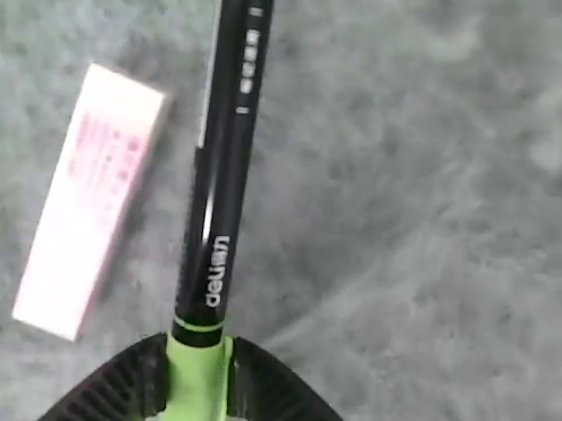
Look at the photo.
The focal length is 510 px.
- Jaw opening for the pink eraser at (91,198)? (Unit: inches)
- About 0.7 inches.
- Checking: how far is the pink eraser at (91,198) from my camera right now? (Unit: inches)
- About 4.4 inches.
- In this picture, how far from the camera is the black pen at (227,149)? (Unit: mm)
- About 100 millimetres.
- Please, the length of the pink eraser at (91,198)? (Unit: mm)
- About 60 millimetres.
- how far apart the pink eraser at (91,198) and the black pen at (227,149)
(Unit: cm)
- About 3.3 centimetres.
